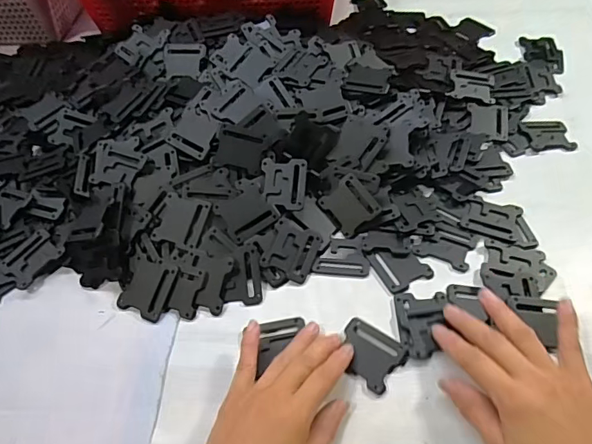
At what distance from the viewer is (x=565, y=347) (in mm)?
330

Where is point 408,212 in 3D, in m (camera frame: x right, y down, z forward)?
(0.105, -0.009, 0.439)

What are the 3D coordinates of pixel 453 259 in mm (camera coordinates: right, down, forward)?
(141, 34, 417)

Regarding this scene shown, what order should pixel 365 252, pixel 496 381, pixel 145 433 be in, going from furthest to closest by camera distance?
1. pixel 365 252
2. pixel 145 433
3. pixel 496 381

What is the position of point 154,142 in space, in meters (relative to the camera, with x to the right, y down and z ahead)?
(-0.141, -0.079, 0.468)

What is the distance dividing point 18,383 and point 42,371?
0.019m

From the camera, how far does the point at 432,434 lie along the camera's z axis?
330mm

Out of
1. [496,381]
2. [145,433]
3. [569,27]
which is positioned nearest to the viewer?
[496,381]

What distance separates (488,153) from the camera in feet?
1.597

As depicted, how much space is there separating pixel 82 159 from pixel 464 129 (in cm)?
40.6

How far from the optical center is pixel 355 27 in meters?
0.654

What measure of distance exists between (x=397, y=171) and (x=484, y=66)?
0.215 metres

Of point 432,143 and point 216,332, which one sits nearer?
point 216,332

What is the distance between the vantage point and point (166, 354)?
380 millimetres

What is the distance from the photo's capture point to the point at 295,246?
0.424 m

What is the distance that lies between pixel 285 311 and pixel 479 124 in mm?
302

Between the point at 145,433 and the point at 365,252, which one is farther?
the point at 365,252

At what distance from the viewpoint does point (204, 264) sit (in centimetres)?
41.0

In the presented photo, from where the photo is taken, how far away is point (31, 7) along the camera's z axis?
639mm

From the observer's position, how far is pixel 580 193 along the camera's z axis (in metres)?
0.458

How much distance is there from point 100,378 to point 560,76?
0.604m

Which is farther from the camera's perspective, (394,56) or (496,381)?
(394,56)
